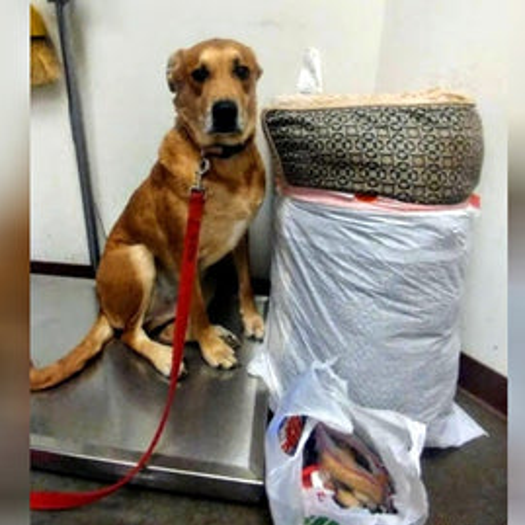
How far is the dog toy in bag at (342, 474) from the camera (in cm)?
86.1
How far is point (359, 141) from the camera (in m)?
0.869
